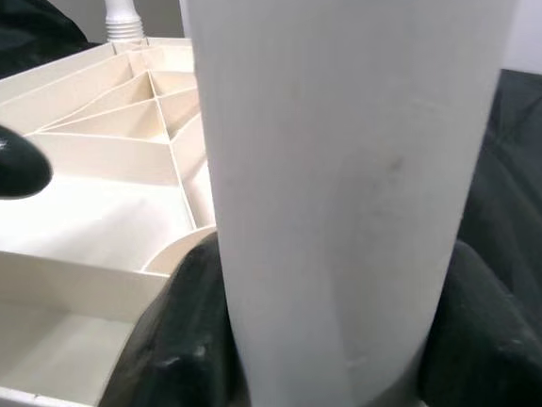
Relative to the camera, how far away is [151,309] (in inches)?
2.41

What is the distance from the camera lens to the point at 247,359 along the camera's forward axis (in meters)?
0.062

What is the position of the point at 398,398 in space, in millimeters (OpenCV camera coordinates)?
(21, 32, 62)

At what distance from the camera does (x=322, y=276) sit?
0.173 ft

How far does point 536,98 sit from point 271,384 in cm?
47.1

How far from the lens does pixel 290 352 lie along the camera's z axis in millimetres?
58

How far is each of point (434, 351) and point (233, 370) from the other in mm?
33

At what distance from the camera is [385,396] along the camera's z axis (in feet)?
0.198

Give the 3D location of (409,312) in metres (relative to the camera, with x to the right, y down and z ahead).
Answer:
(0.020, 0.016, 0.055)

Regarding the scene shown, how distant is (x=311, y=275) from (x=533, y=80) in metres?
0.469

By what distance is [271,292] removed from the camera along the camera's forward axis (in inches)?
2.15

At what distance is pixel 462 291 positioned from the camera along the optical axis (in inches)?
2.33

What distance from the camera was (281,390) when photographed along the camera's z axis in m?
0.062

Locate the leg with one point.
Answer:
(338, 149)
